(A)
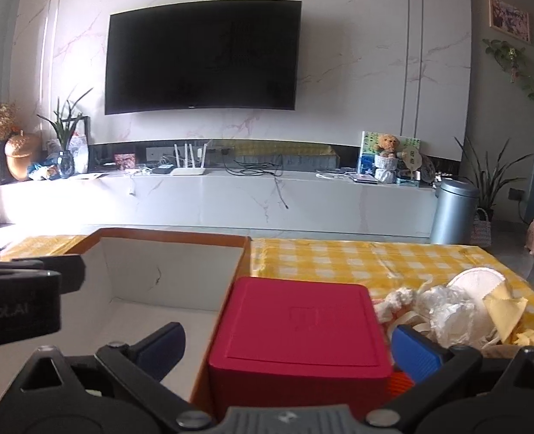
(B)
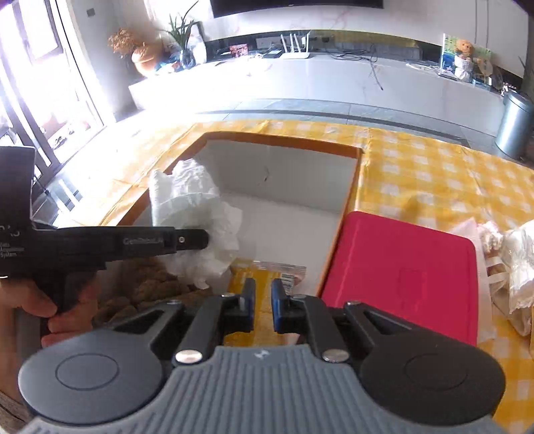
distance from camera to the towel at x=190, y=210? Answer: Roughly 0.22 meters from the viewpoint.
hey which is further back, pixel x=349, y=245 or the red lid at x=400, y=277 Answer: Pixel x=349, y=245, by depth.
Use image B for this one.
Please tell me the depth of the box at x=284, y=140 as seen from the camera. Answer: The depth is 0.30 meters.
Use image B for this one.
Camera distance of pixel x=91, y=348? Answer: Estimated at 0.05 meters.
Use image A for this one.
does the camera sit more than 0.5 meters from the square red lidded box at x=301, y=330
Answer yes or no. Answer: No
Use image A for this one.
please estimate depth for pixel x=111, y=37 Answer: I'd estimate 1.66 meters.
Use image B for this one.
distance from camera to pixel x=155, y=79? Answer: I'd say 1.79 meters.
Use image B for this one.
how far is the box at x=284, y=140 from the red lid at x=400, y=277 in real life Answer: It comes to 0.21 meters.
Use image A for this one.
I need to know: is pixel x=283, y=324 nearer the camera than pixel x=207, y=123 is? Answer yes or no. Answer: Yes
